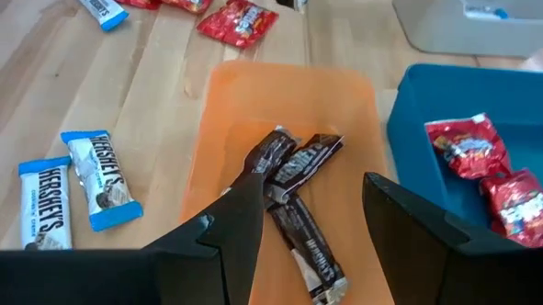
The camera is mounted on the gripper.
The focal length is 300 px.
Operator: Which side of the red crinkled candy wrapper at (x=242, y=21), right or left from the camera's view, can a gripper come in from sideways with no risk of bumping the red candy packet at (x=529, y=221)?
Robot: left
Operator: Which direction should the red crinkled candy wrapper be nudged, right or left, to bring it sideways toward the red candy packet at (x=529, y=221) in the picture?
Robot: right
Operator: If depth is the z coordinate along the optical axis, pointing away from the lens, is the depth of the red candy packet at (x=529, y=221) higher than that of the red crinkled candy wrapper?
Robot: no
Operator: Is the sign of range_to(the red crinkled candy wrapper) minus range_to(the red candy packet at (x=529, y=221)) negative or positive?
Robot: positive
